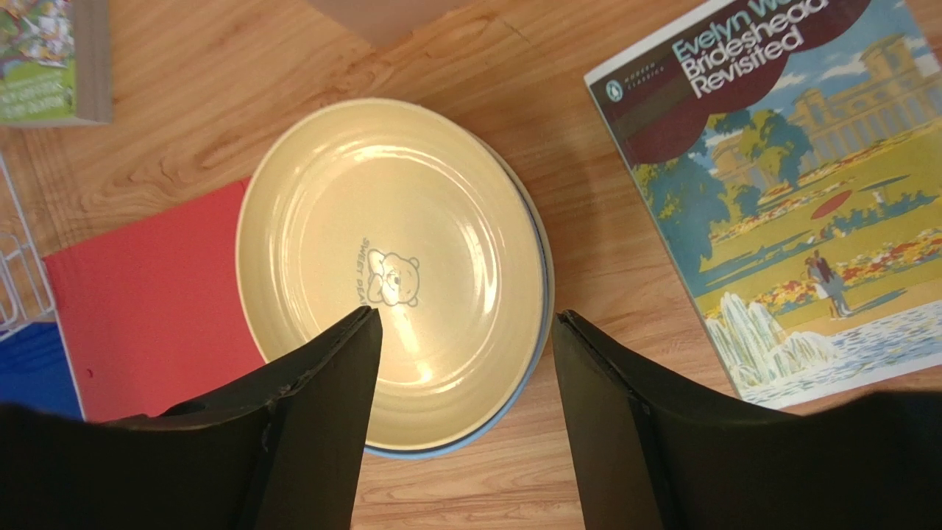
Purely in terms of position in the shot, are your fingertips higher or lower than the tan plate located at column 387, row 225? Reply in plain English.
In the shot, the fingertips appear lower than the tan plate located at column 387, row 225.

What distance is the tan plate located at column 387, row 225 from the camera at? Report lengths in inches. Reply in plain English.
It's 11.2 inches away.

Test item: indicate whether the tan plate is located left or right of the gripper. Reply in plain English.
Left.

